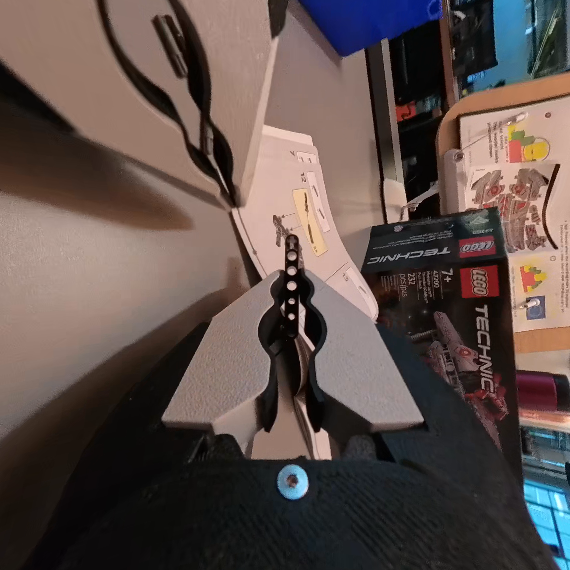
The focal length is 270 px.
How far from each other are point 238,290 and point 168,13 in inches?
5.65

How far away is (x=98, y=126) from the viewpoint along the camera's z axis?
0.236ft

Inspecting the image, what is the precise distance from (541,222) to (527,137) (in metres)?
0.106

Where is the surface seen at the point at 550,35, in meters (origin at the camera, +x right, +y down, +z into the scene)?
(4.197, -3.923, 4.286)

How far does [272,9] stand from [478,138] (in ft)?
1.237

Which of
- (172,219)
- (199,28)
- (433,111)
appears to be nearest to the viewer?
(199,28)

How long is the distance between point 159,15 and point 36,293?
0.137 metres

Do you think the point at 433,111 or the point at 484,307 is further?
the point at 433,111

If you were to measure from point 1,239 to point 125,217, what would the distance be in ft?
0.126

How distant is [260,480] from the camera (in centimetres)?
4.8

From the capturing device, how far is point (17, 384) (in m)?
0.083

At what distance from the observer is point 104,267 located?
10.6 cm

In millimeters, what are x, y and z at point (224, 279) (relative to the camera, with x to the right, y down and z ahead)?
(-34, -2, 153)

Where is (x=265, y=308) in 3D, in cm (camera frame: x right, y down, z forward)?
(-0.7, 0.9, 10.2)

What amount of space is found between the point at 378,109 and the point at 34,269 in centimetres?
50.2

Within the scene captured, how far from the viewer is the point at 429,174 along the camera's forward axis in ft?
4.777

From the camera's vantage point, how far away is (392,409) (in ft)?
0.212

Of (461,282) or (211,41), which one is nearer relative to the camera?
(211,41)

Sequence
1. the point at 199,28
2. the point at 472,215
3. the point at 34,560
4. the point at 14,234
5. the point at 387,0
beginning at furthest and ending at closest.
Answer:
the point at 472,215 > the point at 387,0 > the point at 14,234 > the point at 199,28 > the point at 34,560

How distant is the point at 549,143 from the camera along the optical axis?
1.067 ft

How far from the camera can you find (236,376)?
0.074m

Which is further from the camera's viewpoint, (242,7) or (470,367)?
(470,367)

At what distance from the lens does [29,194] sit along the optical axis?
0.299ft
